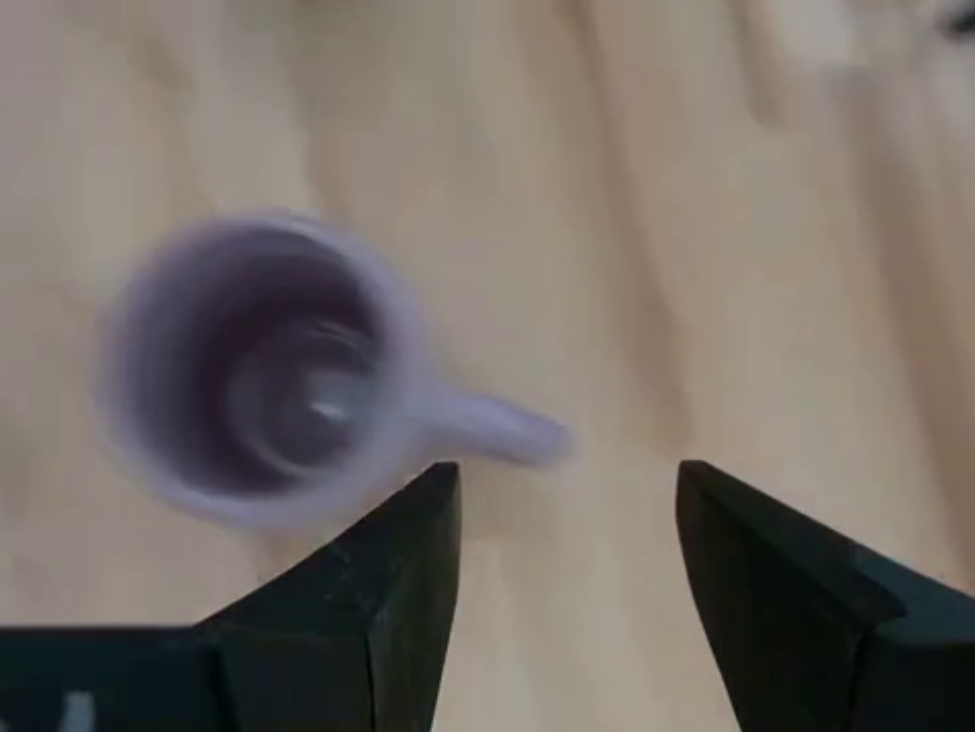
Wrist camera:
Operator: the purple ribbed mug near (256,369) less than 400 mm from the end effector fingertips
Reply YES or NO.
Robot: YES
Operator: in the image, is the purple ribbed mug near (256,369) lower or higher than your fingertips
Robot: higher
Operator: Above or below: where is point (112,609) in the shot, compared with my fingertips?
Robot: below
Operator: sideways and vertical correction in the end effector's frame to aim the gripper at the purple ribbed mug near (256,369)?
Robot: 108 mm to the left, 31 mm down
